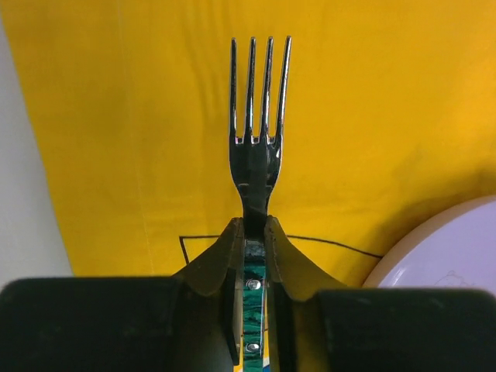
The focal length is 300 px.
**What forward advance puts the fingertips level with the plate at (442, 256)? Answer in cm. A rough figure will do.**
Still 2 cm.

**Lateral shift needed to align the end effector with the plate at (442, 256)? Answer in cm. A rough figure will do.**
Should be 14 cm to the right.

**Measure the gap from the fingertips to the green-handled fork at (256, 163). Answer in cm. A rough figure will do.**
Estimated at 4 cm.

